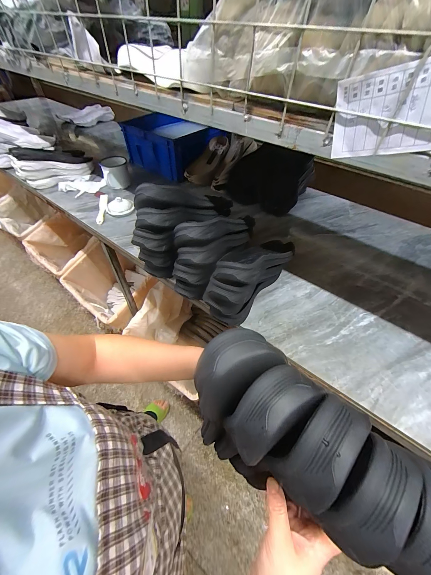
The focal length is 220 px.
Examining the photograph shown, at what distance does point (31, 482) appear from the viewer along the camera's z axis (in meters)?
0.176

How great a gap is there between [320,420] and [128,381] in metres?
0.317

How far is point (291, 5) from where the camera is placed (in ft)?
0.866

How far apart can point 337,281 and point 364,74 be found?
0.495 m

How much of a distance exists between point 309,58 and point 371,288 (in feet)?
1.856

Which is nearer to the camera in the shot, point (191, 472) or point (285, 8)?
point (285, 8)

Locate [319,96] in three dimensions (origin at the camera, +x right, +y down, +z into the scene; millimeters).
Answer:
(137, -252, 295)

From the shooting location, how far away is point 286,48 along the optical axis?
0.281 m

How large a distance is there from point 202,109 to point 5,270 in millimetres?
2234

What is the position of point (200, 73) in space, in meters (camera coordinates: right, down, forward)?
(-0.024, -0.343, 0.359)

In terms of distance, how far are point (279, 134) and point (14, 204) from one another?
6.972 feet

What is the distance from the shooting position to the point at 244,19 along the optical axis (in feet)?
0.983

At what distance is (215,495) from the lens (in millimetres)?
1022

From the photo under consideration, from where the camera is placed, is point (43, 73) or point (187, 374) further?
point (43, 73)

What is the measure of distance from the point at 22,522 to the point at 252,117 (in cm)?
52.7

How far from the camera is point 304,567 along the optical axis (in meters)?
0.220

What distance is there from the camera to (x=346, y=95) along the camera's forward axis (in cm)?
27.4

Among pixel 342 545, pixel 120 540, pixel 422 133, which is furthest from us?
pixel 422 133

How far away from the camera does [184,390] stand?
906mm

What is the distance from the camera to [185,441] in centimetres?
118.2

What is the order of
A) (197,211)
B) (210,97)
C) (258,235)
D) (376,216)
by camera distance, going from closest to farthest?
(210,97)
(197,211)
(258,235)
(376,216)

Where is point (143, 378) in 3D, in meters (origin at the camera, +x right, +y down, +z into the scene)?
(-0.122, 0.155, 0.380)

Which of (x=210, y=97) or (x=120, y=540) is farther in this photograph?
(x=210, y=97)
